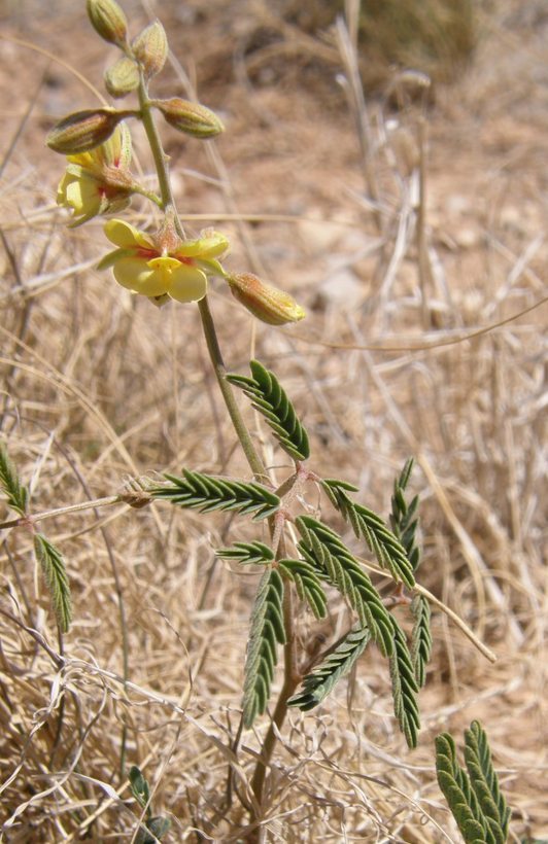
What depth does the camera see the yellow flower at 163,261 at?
Estimated at 20.2 cm.
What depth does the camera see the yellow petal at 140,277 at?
Estimated at 20.4 cm.
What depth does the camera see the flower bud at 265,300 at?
Estimated at 21.1 cm.
